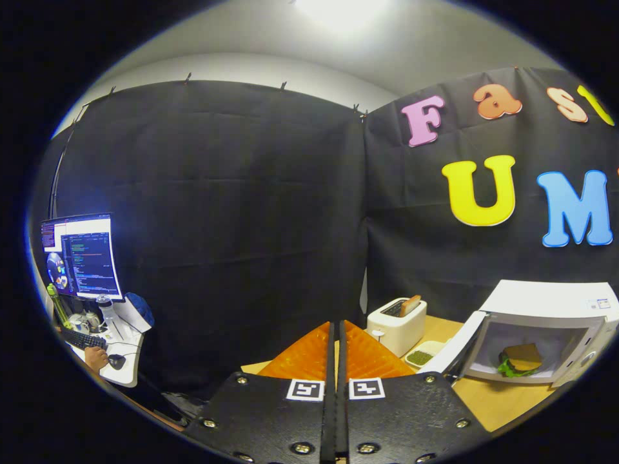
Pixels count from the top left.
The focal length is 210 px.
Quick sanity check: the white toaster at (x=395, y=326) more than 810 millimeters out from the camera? No.
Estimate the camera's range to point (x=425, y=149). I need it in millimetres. About 833 millimeters.
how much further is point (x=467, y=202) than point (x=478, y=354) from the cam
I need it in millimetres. About 412 millimeters.
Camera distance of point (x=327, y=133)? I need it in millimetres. About 1029 millimeters.
